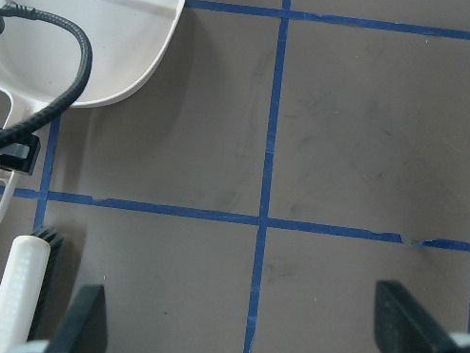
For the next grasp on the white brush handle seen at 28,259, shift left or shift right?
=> left
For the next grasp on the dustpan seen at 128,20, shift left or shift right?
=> left
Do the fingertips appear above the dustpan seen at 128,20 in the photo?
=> no
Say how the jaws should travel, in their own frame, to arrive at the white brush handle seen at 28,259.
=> 18.5 cm left, 8.9 cm down, 26.1 cm forward
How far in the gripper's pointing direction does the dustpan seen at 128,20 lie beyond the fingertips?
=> about 35.9 cm
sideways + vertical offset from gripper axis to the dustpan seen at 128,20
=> 10.1 cm left, 15.3 cm up
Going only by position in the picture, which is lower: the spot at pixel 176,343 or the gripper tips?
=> the spot at pixel 176,343
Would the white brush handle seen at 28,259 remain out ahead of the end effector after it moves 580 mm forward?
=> no
